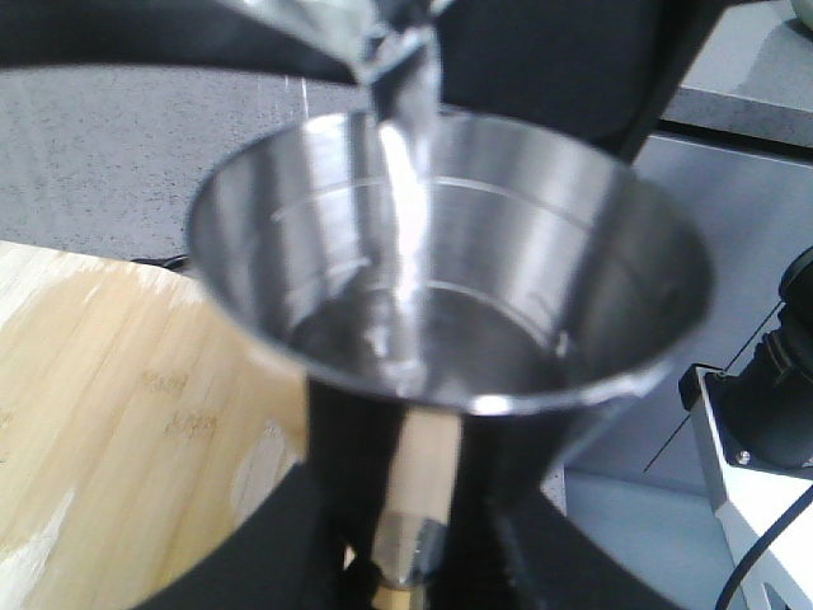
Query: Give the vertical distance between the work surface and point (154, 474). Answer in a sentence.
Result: It's 0.7 inches up.
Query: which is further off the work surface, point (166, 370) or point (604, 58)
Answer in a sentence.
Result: Point (604, 58) is higher.
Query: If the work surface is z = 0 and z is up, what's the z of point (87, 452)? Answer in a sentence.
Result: It's 0.7 inches up.
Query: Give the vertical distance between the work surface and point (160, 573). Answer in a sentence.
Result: It's 0.7 inches up.
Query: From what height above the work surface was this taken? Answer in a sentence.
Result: The camera is at 10.5 inches.
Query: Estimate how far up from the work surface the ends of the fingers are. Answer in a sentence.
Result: I'd estimate 6.4 inches.
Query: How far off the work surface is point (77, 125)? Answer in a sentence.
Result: It's 0.0 inches up.
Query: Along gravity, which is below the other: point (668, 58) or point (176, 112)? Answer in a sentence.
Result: It's point (176, 112).
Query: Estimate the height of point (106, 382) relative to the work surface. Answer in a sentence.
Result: It's 0.7 inches up.
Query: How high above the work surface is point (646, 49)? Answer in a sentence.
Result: It's 9.2 inches up.
